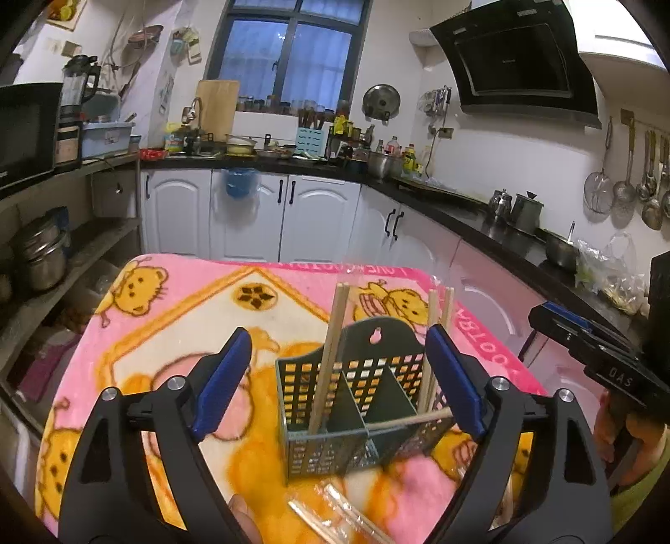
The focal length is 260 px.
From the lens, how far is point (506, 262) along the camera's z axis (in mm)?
512

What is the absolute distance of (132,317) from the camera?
0.34 m

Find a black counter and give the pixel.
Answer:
[481,218]

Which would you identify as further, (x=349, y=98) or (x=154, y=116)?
(x=349, y=98)

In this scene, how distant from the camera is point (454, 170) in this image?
4.603ft

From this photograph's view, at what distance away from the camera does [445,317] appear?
23.5cm

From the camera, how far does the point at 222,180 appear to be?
3.898 feet

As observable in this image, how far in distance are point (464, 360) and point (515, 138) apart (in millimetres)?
1394

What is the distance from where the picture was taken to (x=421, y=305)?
1.832ft

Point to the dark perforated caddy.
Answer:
(359,401)

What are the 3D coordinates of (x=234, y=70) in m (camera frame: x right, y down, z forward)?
(-0.759, -1.477, 1.426)

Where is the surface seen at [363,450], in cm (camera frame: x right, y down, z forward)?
(2.5, 16.1, 18.2)

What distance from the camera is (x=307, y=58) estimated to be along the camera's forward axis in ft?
4.94

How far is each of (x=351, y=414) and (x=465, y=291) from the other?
59.6cm

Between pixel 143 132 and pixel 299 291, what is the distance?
60.66 inches

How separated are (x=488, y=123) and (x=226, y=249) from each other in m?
1.68

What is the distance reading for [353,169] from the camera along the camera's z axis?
1589 mm

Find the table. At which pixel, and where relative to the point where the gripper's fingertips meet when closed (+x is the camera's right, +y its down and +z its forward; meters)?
[292, 275], offset (-0.093, -0.013, 0.443)

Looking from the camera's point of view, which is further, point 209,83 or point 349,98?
point 349,98

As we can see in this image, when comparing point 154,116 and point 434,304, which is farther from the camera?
point 154,116
